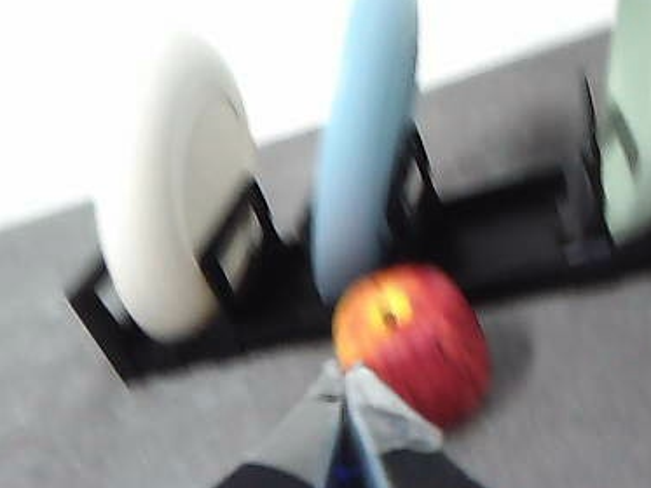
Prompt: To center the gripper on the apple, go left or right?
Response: right

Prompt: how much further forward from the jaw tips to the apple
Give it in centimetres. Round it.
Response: 20

